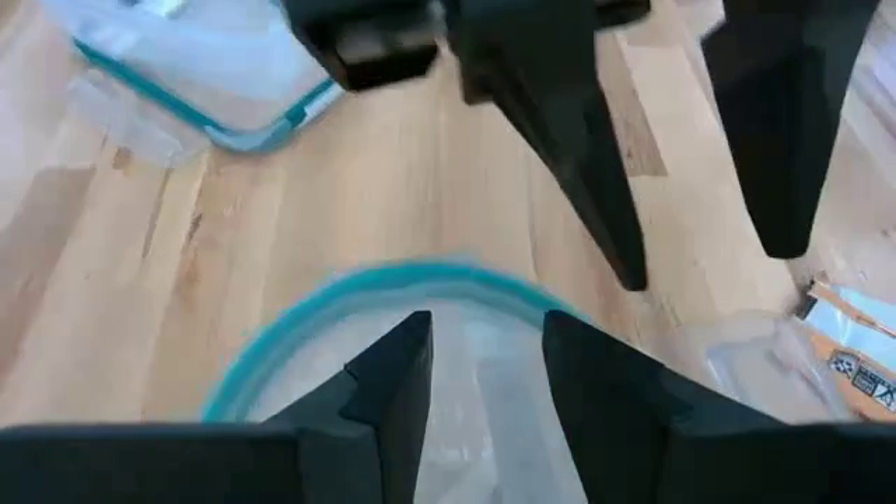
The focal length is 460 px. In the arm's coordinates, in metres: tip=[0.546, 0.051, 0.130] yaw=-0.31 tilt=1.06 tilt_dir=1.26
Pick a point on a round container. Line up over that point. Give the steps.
Round container: pixel (496, 452)
Where the gripper would land: (479, 457)
Gap right in the image ≈ 0.007 m
Gap up in the image ≈ 0.001 m
Image right, in the arm's axes = (cos(yaw), sin(yaw)) = (cos(-0.31), sin(-0.31)) = (0.952, -0.305)
Image up, in the arm's axes = (-sin(yaw), cos(yaw)) = (0.305, 0.952)
Move = gap right × image right + gap up × image up = 0.007 × (0.952, -0.305) + 0.001 × (0.305, 0.952) = (0.007, -0.001) m
Goal = tip + move = (0.546, 0.051) + (0.007, -0.001) = (0.553, 0.050) m
Length of the move = √(0.007² + (-0.001)²) = 0.007 m
Lined up already (within 0.02 m)? 0.007 < 0.02, so yes
